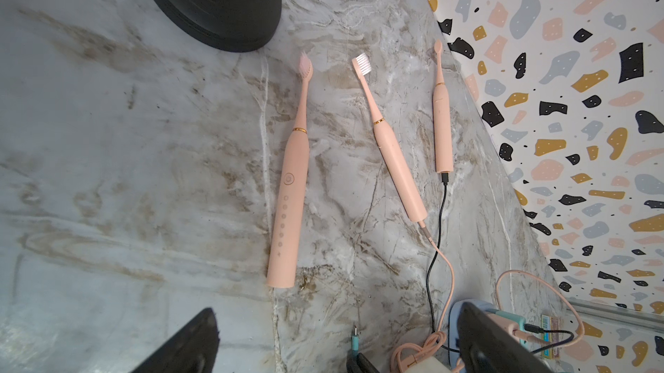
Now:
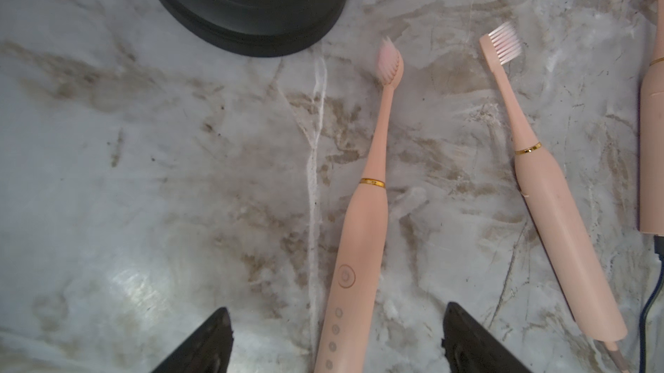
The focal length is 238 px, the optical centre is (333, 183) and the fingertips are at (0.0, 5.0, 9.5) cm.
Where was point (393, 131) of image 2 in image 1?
[309, 106]
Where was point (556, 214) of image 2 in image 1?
[393, 155]
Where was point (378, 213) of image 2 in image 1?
[304, 147]
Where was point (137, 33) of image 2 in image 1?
[141, 23]
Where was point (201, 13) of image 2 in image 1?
[188, 16]
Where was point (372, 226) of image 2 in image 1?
[301, 153]
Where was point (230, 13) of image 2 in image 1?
[210, 21]
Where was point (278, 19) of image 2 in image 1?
[240, 30]
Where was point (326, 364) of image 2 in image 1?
[279, 234]
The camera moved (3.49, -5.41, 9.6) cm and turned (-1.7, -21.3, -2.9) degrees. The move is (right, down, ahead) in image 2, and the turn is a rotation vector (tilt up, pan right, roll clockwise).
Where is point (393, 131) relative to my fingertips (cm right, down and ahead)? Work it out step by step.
Match in image 1: (309, 106)
Lens distortion: small, but non-square pixels can throw off triangulation
Estimated depth ~ 15.2 cm
Right of the camera ~ 3.8 cm
Down from the camera ~ -3.1 cm
Offset = (right, down, depth) - fingertips = (3.8, -3.1, 15.2) - (0.0, 5.0, 9.5) = (3.8, -8.1, 5.7) cm
Would the fingertips close on that exact spot? no
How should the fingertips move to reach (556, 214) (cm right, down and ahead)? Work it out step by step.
Match in image 1: (393, 155)
Lens distortion: small, but non-square pixels can throw off triangulation
Estimated depth ~ 15.8 cm
Right of the camera ~ 14.8 cm
Down from the camera ~ 1.9 cm
Offset = (right, down, depth) - fingertips = (14.8, 1.9, 15.8) - (0.0, 5.0, 9.5) = (14.8, -3.1, 6.3) cm
Would the fingertips close on that exact spot? no
